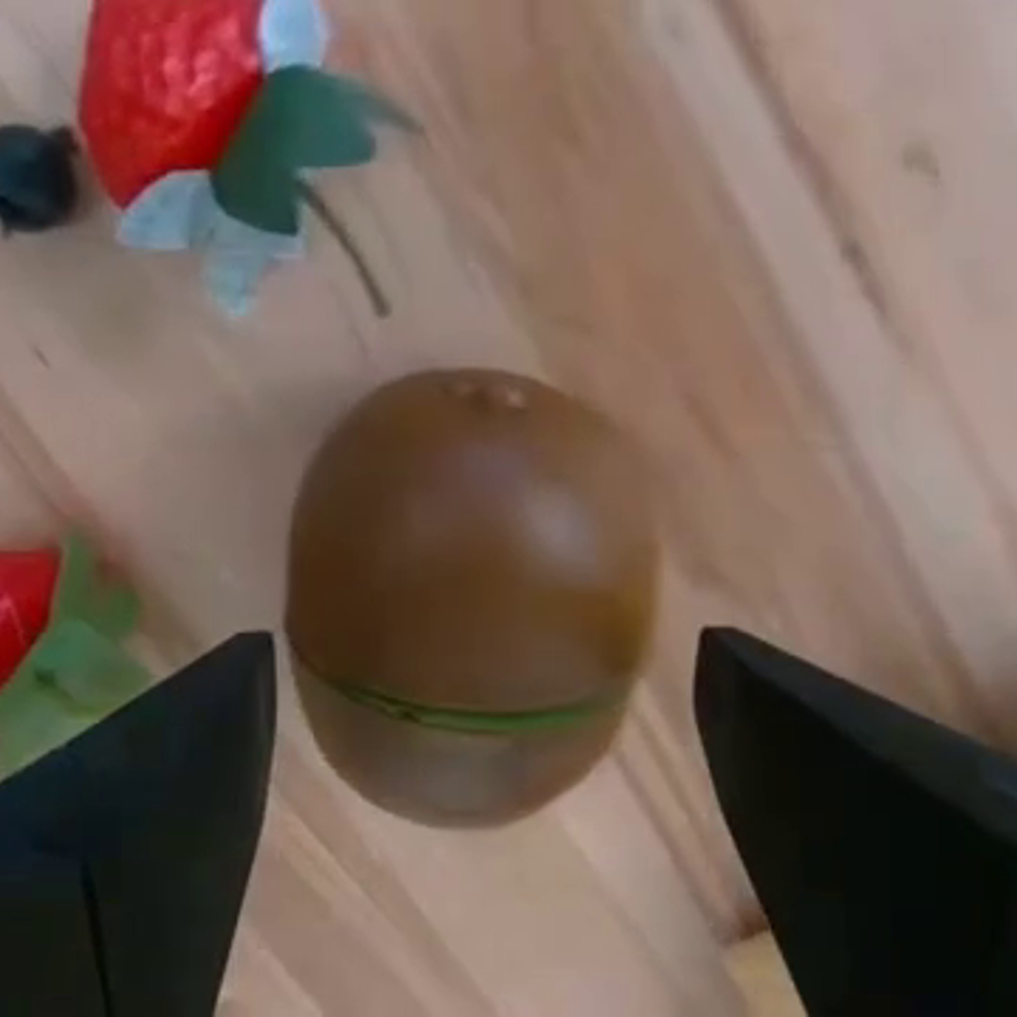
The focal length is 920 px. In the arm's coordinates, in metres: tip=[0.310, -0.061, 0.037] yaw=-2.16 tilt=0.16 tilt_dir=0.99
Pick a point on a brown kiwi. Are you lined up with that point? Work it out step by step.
Brown kiwi: pixel (473, 591)
Where the gripper would land: (495, 668)
Error right in the image ≈ -0.003 m
Error up in the image ≈ 0.009 m
Image right, in the arm's axes = (cos(yaw), sin(yaw)) = (cos(-2.16), sin(-2.16)) = (-0.556, -0.831)
Image up, in the arm's axes = (-sin(yaw), cos(yaw)) = (0.831, -0.556)
Move = error right × image right + error up × image up = -0.003 × (-0.556, -0.831) + 0.009 × (0.831, -0.556) = (0.009, -0.003) m
Target = tip + move = (0.310, -0.061) + (0.009, -0.003) = (0.319, -0.064) m
Length of the move = √(0.009² + (-0.003)²) = 0.009 m
Lined up (within 0.02 m)? 0.009 < 0.02, so yes
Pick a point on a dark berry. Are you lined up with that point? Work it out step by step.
Dark berry: pixel (21, 173)
Where the gripper would land: (495, 668)
Error right in the image ≈ -0.071 m
Error up in the image ≈ 0.055 m
Image right, in the arm's axes = (cos(yaw), sin(yaw)) = (cos(-2.16), sin(-2.16)) = (-0.556, -0.831)
Image up, in the arm's axes = (-sin(yaw), cos(yaw)) = (0.831, -0.556)
Move = error right × image right + error up × image up = -0.071 × (-0.556, -0.831) + 0.055 × (0.831, -0.556) = (0.085, 0.028) m
Target = tip + move = (0.310, -0.061) + (0.085, 0.028) = (0.395, -0.033) m
Length of the move = √(0.085² + 0.028²) = 0.089 m
Lined up (within 0.02 m)? 0.089 ≥ 0.02, so no
